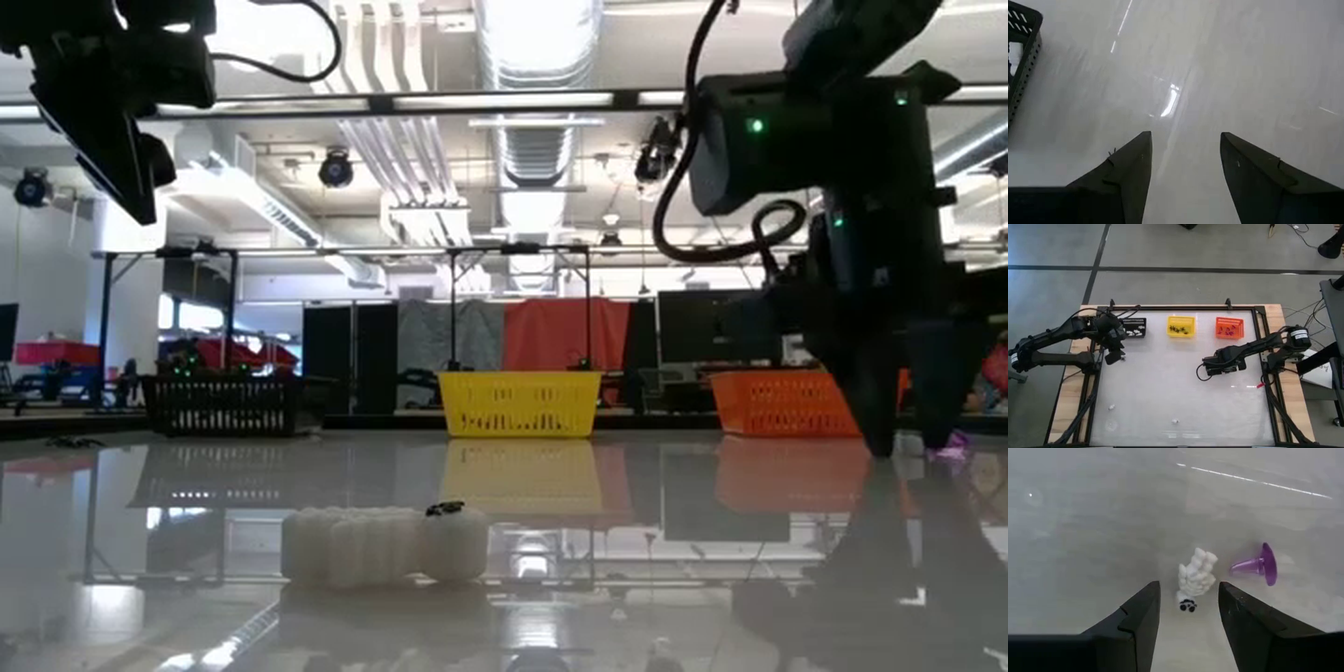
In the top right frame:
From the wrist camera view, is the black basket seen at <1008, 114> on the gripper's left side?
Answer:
Yes.
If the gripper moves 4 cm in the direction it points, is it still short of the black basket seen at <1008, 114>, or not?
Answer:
Yes.
